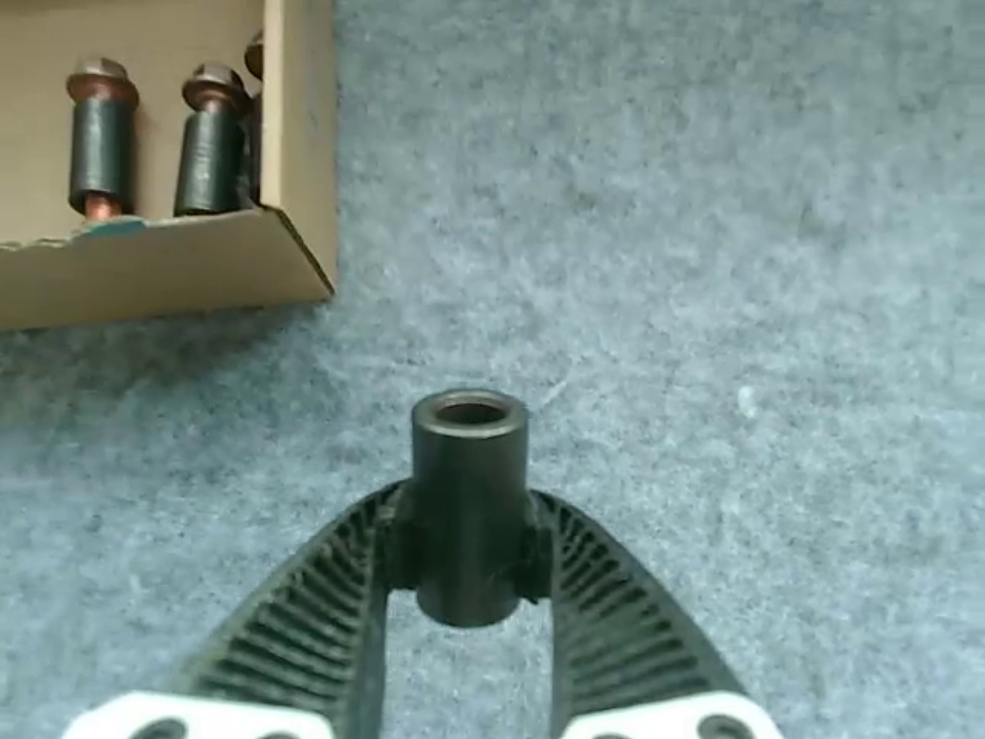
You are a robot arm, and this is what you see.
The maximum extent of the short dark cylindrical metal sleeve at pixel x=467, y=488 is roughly four centimetres.
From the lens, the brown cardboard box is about eighteen centimetres away.
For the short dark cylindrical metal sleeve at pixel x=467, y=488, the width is two centimetres.
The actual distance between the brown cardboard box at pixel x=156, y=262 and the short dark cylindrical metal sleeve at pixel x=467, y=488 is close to thirteen centimetres.
